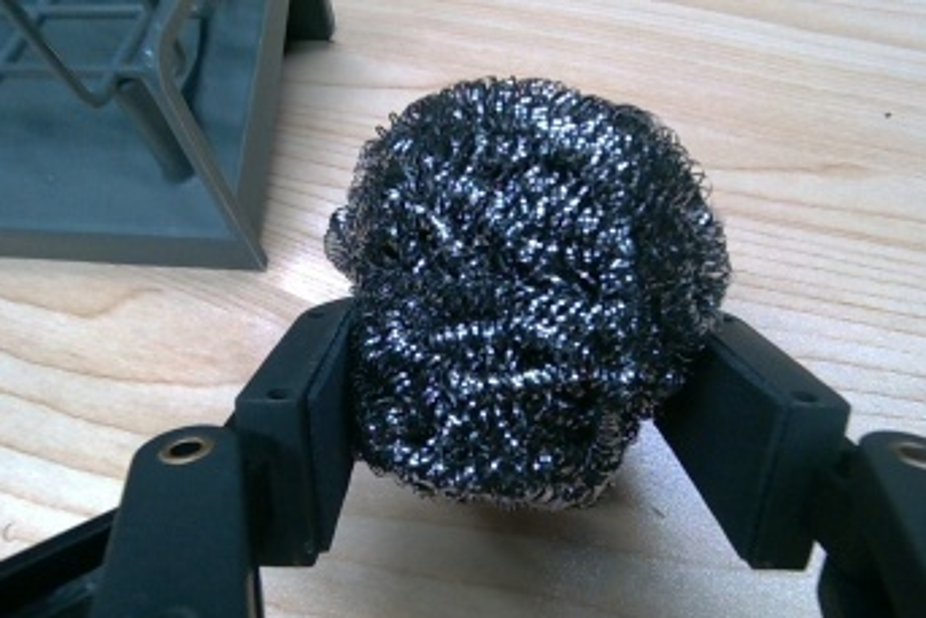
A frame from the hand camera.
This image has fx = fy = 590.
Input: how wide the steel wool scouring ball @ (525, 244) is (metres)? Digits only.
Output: 0.050
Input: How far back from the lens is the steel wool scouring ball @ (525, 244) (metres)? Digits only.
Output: 0.072
